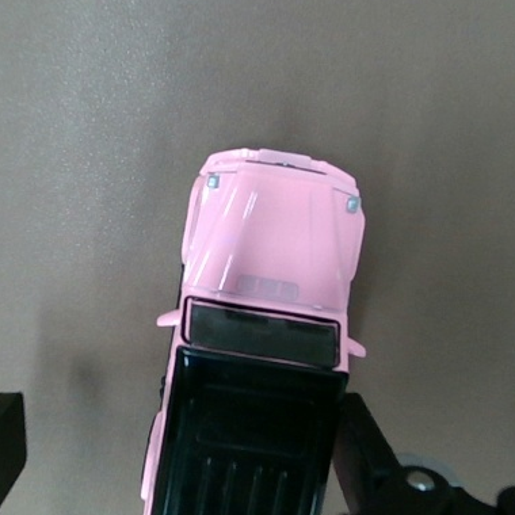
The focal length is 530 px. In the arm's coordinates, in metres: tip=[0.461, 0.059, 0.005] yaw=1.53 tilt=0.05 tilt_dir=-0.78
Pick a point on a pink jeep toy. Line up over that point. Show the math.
Pink jeep toy: at (270, 281)
Where the gripper would land: (179, 403)
Error right in the image ≈ 0.027 m
Error up in the image ≈ 0.043 m
Image right, in the arm's axes = (cos(yaw), sin(yaw)) = (cos(1.53), sin(1.53)) = (0.041, 0.999)
Image up, in the arm's axes = (-sin(yaw), cos(yaw)) = (-0.999, 0.041)
Move = error right × image right + error up × image up = 0.027 × (0.041, 0.999) + 0.043 × (-0.999, 0.041) = (-0.042, 0.029) m
Goal = tip + move = (0.461, 0.059) + (-0.042, 0.029) = (0.419, 0.088) m
Length of the move = √((-0.042)² + 0.029²) = 0.051 m
Lined up before moving (within 0.02 m)? 0.051 ≥ 0.02, so no
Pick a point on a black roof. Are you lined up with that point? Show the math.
Black roof: at (247, 443)
Where the gripper would land: (179, 403)
Error right in the image ≈ 0.020 m
Error up in the image ≈ 0.008 m, after correcting for the viewing angle (in raw pixels, the point is below the landing spot)
Image right, in the arm's axes = (cos(yaw), sin(yaw)) = (cos(1.53), sin(1.53)) = (0.041, 0.999)
Image up, in the arm's axes = (-sin(yaw), cos(yaw)) = (-0.999, 0.041)
Move = error right × image right + error up × image up = 0.020 × (0.041, 0.999) + 0.008 × (-0.999, 0.041) = (-0.007, 0.020) m
Goal = tip + move = (0.461, 0.059) + (-0.007, 0.020) = (0.454, 0.079) m
Length of the move = √((-0.007)² + 0.020²) = 0.021 m
Lined up (within 0.02 m)? 0.021 ≥ 0.02, so no
